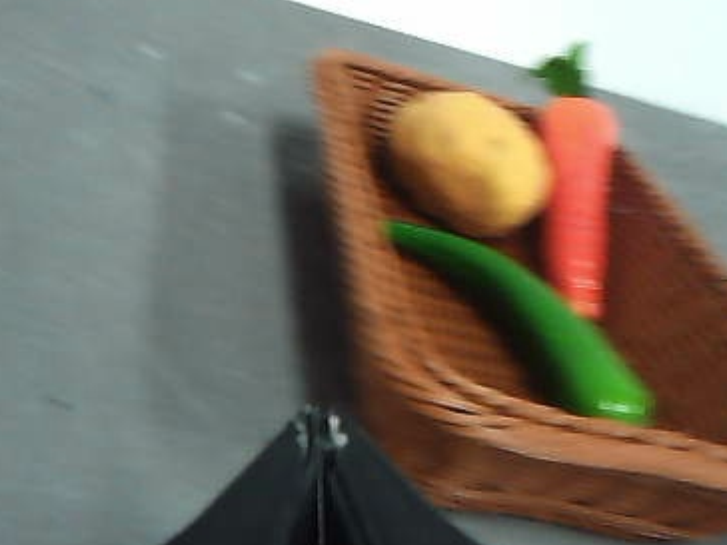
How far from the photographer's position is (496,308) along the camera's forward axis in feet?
1.296

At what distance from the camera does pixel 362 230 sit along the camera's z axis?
1.050ft

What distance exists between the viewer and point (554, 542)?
0.321 m

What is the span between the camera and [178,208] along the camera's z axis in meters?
0.404

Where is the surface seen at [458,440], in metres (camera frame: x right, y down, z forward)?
(0.027, 0.049, 0.265)

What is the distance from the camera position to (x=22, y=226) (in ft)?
1.151

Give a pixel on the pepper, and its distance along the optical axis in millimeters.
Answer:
(524,314), 378 millimeters

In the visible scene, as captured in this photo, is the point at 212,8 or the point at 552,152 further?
the point at 212,8

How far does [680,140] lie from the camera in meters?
0.811

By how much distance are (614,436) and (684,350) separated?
14.7 centimetres

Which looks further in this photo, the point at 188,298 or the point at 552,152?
the point at 552,152

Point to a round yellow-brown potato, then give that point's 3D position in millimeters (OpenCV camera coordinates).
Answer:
(468, 158), at (50, -54, 433)

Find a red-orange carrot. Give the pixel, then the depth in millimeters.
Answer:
(582, 188), 458 millimeters

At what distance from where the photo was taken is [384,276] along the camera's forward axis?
29.8 cm

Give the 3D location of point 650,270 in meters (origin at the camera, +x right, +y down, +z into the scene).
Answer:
(0.136, -0.001, 0.439)

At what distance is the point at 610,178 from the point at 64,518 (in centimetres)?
34.5

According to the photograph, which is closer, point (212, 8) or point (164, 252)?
point (164, 252)

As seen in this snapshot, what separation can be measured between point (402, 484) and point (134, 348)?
0.751 ft

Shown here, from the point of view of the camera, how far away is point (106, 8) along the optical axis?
57.4cm

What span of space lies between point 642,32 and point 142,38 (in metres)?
0.495
